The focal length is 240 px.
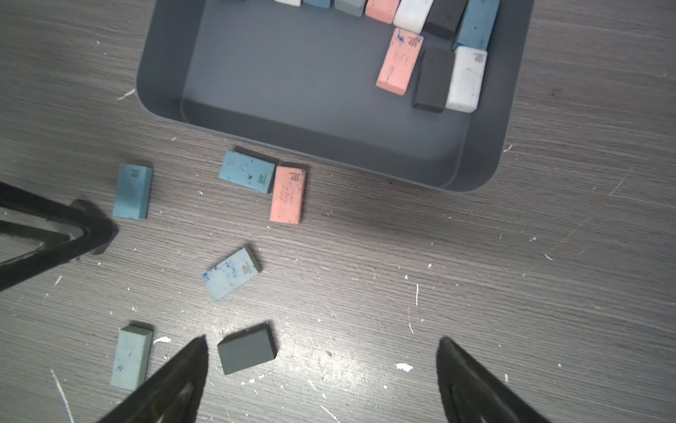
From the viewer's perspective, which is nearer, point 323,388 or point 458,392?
point 458,392

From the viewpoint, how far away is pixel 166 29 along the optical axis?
18.7 centimetres

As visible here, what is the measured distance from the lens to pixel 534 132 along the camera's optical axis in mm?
199

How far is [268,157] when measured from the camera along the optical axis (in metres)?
0.21

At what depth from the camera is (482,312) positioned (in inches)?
7.70

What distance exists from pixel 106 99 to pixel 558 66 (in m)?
0.40

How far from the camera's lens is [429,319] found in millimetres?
197

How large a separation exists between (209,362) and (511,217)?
28.2cm

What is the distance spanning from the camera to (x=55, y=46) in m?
0.22

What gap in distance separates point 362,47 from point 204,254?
219 mm

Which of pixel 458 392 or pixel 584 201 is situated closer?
pixel 458 392

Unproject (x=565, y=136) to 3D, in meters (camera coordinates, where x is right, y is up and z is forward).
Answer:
(0.200, 0.059, 0.198)

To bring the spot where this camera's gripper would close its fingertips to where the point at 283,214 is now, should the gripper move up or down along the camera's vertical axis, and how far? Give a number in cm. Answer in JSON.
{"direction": "up", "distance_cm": 5.0}

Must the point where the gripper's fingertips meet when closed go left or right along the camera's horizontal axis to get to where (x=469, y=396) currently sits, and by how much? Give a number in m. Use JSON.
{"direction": "right", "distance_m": 0.041}

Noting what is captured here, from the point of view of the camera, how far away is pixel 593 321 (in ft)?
0.63

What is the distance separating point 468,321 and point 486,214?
0.08 meters

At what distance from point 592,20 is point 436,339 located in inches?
11.13

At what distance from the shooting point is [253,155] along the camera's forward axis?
209mm

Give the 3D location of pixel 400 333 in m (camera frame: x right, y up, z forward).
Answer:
(0.061, -0.094, 0.198)

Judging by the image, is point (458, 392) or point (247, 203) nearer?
point (458, 392)

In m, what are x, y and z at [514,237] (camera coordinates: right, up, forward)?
(0.156, -0.019, 0.197)

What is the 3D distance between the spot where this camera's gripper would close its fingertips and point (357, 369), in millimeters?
129

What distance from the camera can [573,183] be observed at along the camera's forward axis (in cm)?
19.6

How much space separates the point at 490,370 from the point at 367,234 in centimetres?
14.4

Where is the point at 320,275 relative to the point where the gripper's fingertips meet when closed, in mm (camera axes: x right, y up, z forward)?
(-6, 1, 108)
